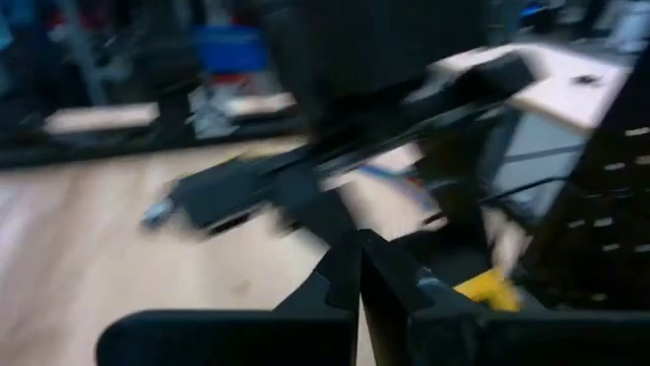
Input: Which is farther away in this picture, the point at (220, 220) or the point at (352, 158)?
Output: the point at (352, 158)
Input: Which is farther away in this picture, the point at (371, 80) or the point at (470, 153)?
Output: the point at (470, 153)
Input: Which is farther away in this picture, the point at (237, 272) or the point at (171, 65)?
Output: the point at (171, 65)
